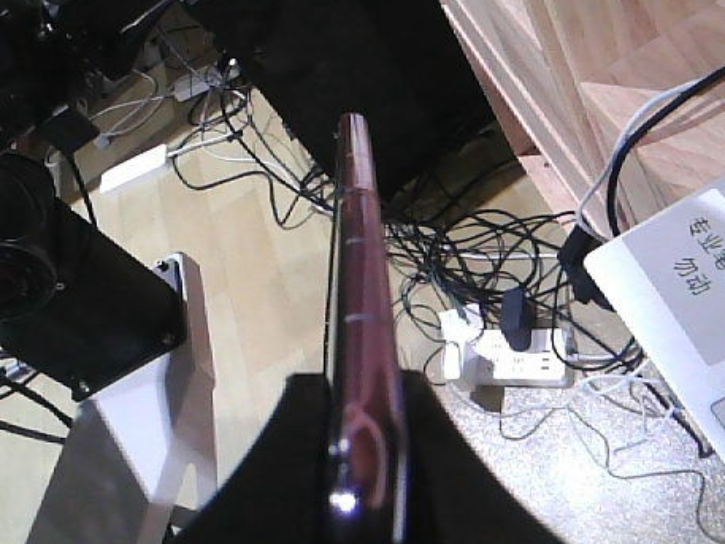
3 m: is the power strip at (506, 357) farther than that from the camera? Answer yes or no.
no
camera to the phone at (356, 245) distance pls
(in meters)
0.098 m
What's farther from the viewpoint: the spot at pixel (473, 232) or the spot at pixel (590, 49)?
the spot at pixel (473, 232)
Which has more distance from the camera: the spot at pixel (629, 395) or the spot at pixel (441, 184)?
the spot at pixel (441, 184)
Next, the distance between the power strip at (506, 357) and the spot at pixel (473, 232). (in meters)
0.277 m
depth check: the spot at pixel (21, 114) vs the spot at pixel (375, 72), which is farther
the spot at pixel (375, 72)
depth from camera for the spot at pixel (35, 233)
(in meters)
0.434 m
If I drew a straight line from the phone at (356, 245) to the spot at pixel (375, 72), how long would it be? (in meters)
1.314 m
